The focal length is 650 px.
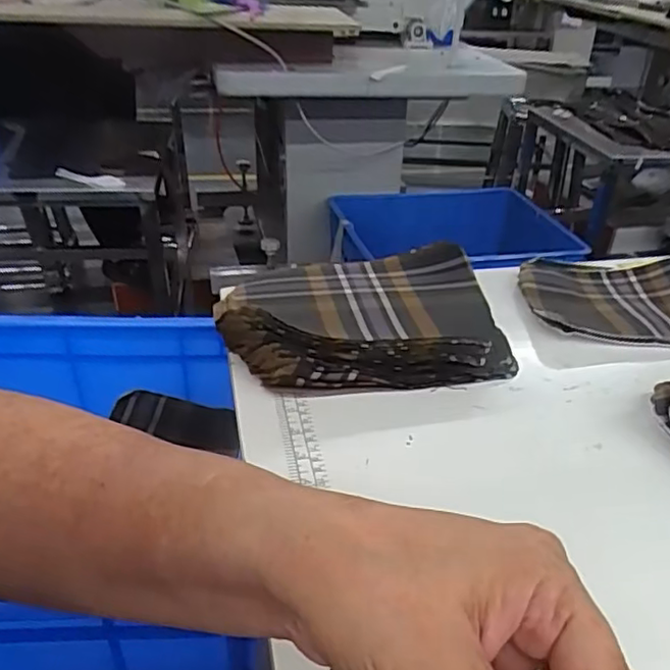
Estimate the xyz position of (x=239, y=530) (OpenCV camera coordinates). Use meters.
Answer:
(-0.030, 0.061, 0.198)

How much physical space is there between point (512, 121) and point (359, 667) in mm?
2429

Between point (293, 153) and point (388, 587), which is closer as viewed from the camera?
point (388, 587)

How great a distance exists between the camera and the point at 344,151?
176.9 centimetres

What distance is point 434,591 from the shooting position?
0.176 metres

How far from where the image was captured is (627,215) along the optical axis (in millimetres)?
2522

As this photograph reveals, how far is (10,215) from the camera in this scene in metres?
2.264

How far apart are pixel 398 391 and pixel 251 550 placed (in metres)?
0.289

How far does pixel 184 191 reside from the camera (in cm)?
249.5

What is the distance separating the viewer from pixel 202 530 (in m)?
0.204

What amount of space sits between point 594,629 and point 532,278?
45.9 centimetres

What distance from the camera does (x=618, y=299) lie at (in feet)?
1.979

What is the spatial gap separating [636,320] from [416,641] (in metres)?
0.483

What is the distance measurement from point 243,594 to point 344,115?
5.327ft

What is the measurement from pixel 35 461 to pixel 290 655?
0.138 metres

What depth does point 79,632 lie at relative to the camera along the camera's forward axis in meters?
0.404

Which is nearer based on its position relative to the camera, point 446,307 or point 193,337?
point 446,307

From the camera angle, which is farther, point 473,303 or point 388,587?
point 473,303

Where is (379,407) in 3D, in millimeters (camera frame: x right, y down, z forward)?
(34, 55, 475)

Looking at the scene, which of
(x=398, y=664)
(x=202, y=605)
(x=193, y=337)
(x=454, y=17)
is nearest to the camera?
(x=398, y=664)

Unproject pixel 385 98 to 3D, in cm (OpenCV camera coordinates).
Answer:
(12.4, -54.4, 157.4)

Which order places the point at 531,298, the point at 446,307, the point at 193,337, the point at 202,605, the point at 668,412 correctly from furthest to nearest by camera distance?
the point at 193,337, the point at 531,298, the point at 446,307, the point at 668,412, the point at 202,605

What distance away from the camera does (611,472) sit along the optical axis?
407 mm
